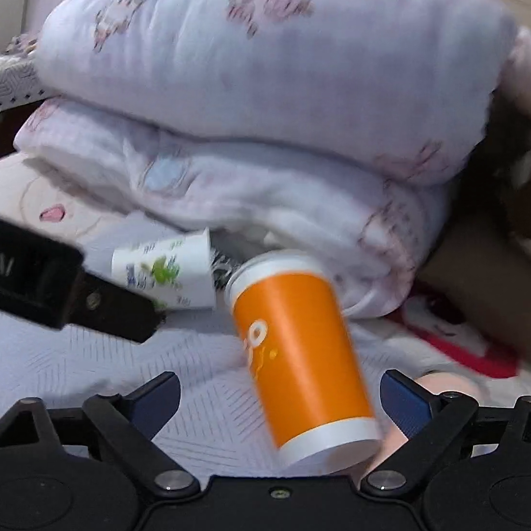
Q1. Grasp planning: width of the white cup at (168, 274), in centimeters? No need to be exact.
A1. approx. 6 cm

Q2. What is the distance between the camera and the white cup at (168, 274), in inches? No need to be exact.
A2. approx. 10 in

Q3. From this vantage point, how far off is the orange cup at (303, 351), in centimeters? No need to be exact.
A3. approx. 21 cm

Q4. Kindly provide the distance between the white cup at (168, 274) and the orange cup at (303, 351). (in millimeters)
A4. approx. 122 mm

